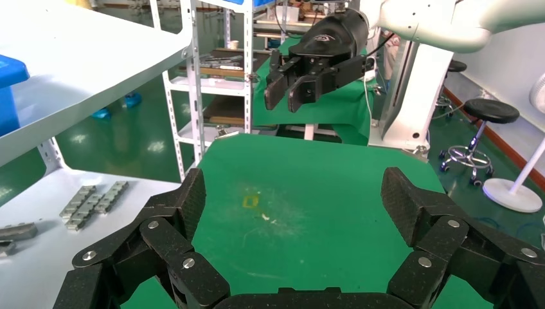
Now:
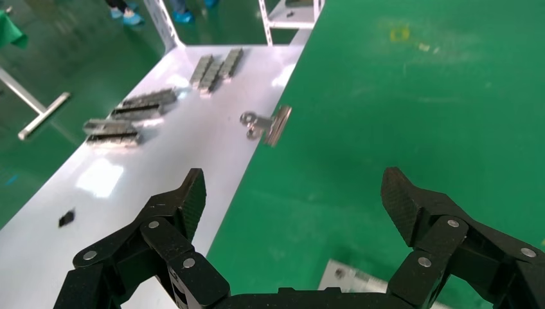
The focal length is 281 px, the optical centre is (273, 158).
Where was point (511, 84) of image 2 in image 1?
[317, 261]
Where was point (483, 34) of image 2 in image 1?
[309, 210]
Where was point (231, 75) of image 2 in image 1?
[107, 211]
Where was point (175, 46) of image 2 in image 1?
[59, 168]
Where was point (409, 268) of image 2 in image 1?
on the gripper
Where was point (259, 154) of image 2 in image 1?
out of view
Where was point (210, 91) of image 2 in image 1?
[80, 226]
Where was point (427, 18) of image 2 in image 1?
[274, 188]
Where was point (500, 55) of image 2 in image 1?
[316, 232]
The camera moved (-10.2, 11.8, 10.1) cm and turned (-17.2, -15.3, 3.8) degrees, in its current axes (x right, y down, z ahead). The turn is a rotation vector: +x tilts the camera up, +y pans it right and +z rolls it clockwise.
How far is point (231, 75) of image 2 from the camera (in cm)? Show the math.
In image 1: (107, 211)
Lens distortion: small
Without the rotation = (107, 211) rotated by (17.2, 15.3, -3.8) degrees = (199, 132)
Shift in y = 132 - 75 = 57 px
Pixels from centre = 132 - 158 = -26 px
Depth = (focal length × move down - pixels from centre × move ahead) / shift = (281 × 11.8 - (-26) × 10.1) / 57 = (3315.8 - (-262.6)) / 57 = 3578.4 / 57 = 62.8 cm
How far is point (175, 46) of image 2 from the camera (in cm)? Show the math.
In image 1: (59, 168)
Lens distortion: small
Without the rotation = (59, 168) rotated by (17.2, 15.3, -3.8) degrees = (154, 97)
Shift in y = 97 - 46 = 51 px
Pixels from centre = 97 - 158 = -61 px
Depth = (focal length × move down - pixels from centre × move ahead) / shift = (281 × 11.8 - (-61) × 10.1) / 51 = (3315.8 - (-616.1)) / 51 = 3931.9 / 51 = 77.1 cm
